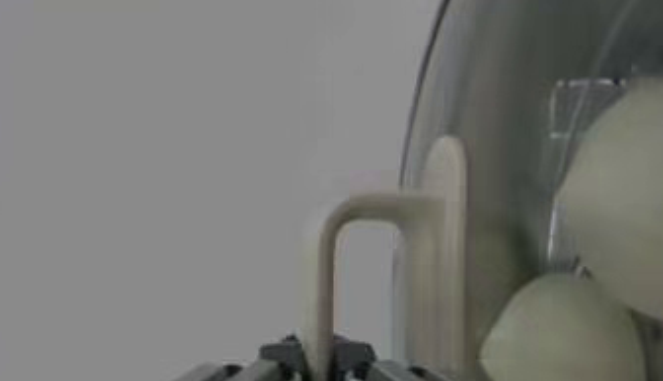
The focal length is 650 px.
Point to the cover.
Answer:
(444,247)

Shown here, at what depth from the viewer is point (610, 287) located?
21.7cm

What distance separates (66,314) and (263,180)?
0.609 feet

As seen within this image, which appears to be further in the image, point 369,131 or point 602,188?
point 369,131

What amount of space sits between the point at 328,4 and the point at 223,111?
0.119m

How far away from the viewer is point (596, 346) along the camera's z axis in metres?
0.236

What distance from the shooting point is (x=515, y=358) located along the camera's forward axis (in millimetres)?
261

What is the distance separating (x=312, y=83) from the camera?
51.6 centimetres

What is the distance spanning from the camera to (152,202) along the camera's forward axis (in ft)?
1.659

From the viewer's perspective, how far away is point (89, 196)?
1.639ft

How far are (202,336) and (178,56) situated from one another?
0.724 ft

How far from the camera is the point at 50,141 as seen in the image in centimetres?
49.5

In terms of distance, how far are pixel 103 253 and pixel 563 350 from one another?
0.368 meters

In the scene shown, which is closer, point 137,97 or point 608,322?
point 608,322

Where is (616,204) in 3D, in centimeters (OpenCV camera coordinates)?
(8.5, 0.4, 19.9)

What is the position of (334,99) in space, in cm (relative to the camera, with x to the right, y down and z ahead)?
(0.1, -7.2, 51.8)

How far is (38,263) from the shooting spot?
0.491 meters

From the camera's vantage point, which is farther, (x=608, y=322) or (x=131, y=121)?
(x=131, y=121)
